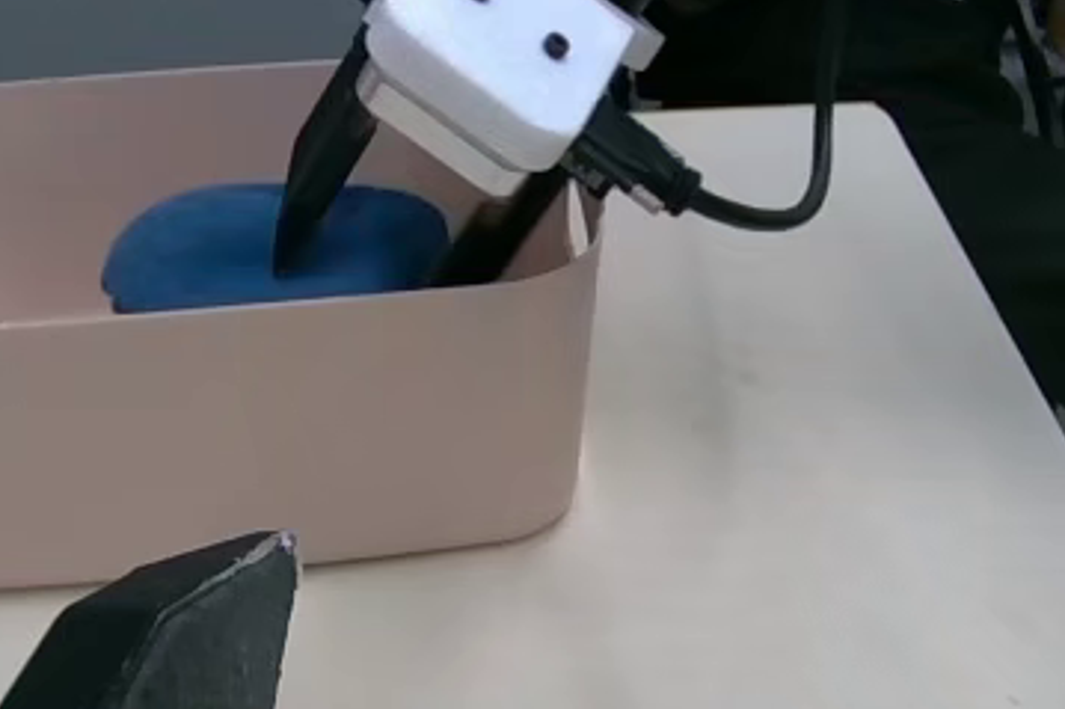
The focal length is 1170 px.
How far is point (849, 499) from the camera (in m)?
0.370
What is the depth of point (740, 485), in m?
0.379
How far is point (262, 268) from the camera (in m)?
0.330
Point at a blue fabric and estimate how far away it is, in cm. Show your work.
Pixel: (197, 250)
Opposite edges: (112, 255), (443, 227)
Size in pixels = sqrt((443 - 112)**2 + (255 - 227)**2) = 332 px
Physical size ~ 9.5 cm
Depth = focal length * physical size / size in pixels = 1170 * 9.5 / 332 = 33.5 cm
